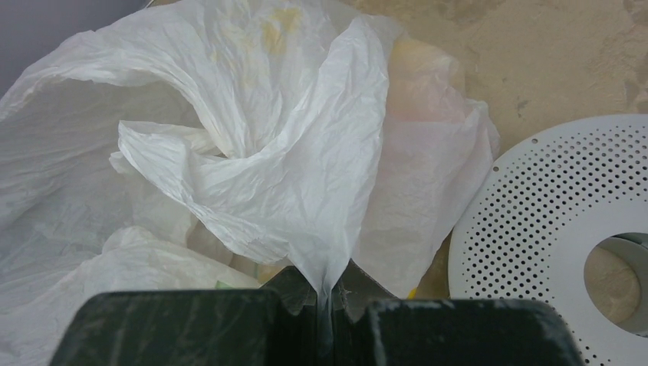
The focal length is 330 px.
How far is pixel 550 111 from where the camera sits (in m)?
0.273

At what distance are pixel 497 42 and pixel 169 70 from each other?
28.8 cm

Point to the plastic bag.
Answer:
(251, 152)

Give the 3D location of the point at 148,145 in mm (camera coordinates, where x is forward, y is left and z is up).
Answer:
(143, 75, 16)

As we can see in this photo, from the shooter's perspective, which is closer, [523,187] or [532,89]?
[523,187]

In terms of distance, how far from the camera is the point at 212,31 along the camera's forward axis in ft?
0.538

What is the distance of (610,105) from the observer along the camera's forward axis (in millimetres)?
261

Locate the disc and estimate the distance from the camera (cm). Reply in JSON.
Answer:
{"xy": [557, 207], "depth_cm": 19.6}

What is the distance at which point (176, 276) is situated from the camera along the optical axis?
0.222m

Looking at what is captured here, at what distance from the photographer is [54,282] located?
23.8 centimetres

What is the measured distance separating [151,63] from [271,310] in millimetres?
158

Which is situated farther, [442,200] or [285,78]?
[442,200]

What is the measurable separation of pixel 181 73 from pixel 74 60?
0.059 meters

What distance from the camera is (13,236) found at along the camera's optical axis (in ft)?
0.754

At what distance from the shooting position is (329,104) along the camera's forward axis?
134 mm

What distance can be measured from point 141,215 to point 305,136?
0.182 metres

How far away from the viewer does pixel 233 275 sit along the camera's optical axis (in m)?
0.226

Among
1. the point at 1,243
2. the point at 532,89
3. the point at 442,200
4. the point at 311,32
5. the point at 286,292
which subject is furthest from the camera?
the point at 532,89

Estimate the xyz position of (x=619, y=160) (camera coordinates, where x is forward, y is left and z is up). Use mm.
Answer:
(192, -175, 13)
